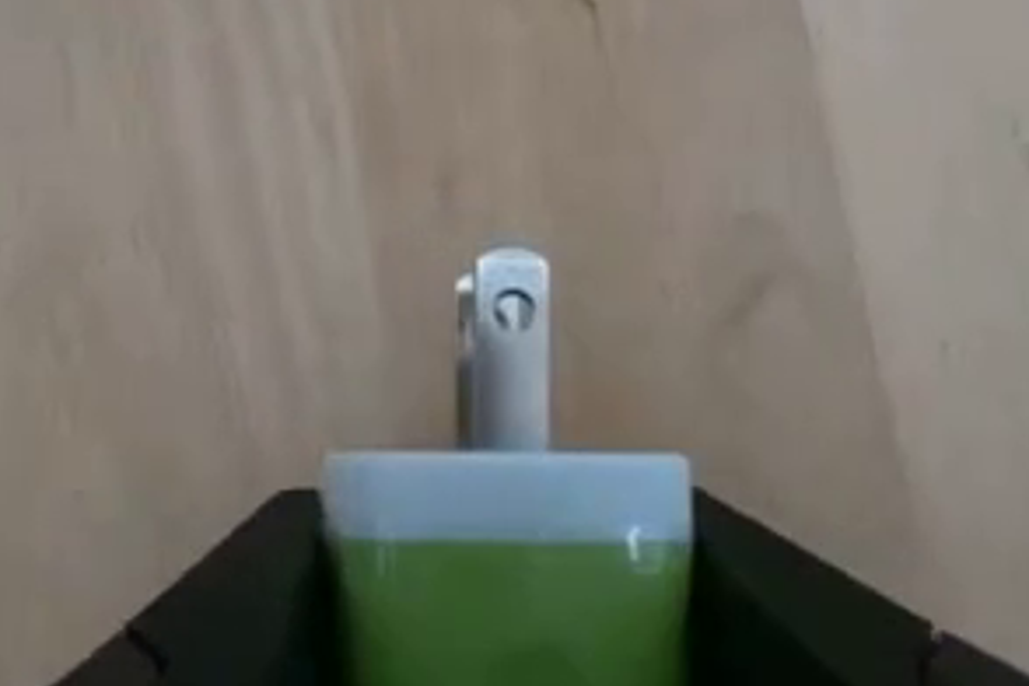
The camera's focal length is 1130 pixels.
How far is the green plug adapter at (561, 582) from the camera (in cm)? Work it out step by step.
Physical size ≈ 2.8 cm
Edges: (337, 582), (691, 582)
Apparent size = 691 - 337 = 354 px
Depth = focal length * physical size / apparent size = 1130 * 2.8 / 354 = 8.9 cm
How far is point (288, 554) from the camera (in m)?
0.087
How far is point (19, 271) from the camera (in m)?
0.127
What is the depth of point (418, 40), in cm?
12.4
